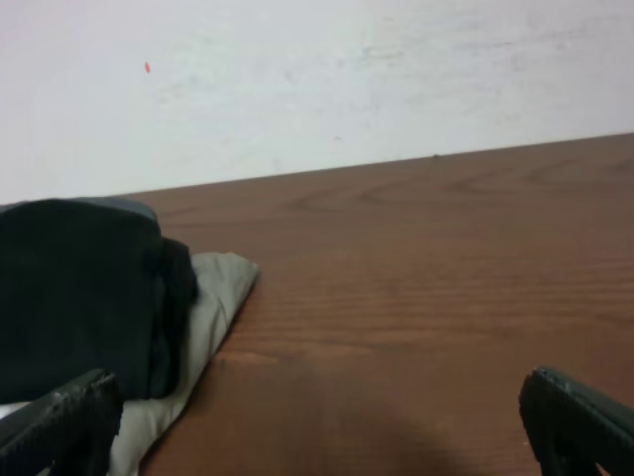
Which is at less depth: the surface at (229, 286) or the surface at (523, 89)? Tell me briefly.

The surface at (229, 286) is nearer.

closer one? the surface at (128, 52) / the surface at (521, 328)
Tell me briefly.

Should be the surface at (521, 328).

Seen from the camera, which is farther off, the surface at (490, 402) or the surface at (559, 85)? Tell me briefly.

That would be the surface at (559, 85).

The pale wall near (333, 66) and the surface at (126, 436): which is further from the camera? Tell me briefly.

The pale wall near (333, 66) sits farther back.

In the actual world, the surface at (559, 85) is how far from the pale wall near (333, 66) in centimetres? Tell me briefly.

Close to 29.4 centimetres.

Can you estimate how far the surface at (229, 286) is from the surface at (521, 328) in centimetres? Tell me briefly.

Around 23.1 centimetres, point to point.

